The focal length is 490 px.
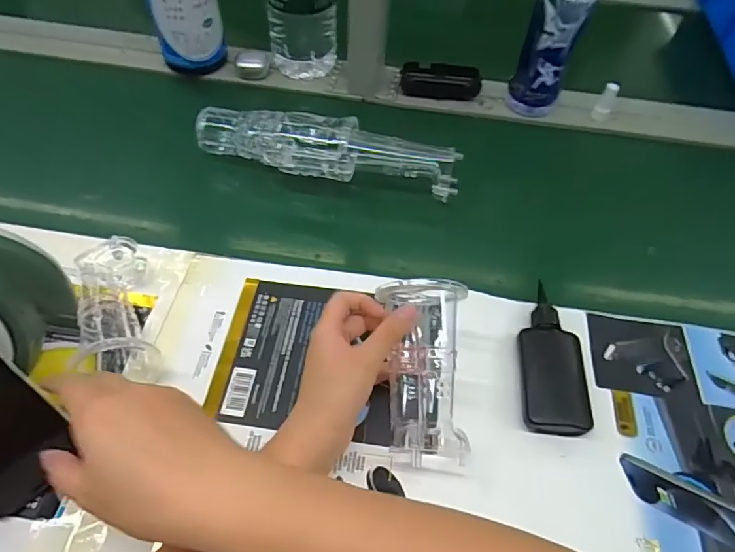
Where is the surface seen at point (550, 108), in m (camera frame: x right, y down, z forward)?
(0.255, -0.233, 0.678)

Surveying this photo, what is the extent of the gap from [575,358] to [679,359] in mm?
110

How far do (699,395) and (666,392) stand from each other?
0.030 m

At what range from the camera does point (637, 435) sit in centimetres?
41.4

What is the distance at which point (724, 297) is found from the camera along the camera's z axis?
2.051 ft

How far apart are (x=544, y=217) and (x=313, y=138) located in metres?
0.432

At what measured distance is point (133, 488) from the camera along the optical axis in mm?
242

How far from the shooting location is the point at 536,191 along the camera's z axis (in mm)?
785

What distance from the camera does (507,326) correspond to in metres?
0.456

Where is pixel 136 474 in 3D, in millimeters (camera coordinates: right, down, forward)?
(-115, 99, 244)

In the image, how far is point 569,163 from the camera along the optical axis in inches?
29.23

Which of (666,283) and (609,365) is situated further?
(666,283)

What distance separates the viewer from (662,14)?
985mm

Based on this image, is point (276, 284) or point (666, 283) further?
point (666, 283)

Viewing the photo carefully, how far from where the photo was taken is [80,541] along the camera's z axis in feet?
1.146

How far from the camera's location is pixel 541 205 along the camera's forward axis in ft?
2.582

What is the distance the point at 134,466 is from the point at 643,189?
0.699 meters

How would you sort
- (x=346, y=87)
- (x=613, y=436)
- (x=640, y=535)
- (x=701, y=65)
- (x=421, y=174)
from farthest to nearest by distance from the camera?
(x=701, y=65) → (x=346, y=87) → (x=421, y=174) → (x=613, y=436) → (x=640, y=535)

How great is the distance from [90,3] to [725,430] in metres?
2.579

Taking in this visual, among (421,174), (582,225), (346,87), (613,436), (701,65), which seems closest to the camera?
(613,436)

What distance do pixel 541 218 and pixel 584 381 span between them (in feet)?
1.385

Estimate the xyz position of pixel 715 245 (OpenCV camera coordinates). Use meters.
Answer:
(0.449, -0.039, 0.631)

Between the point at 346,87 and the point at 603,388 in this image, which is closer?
the point at 603,388
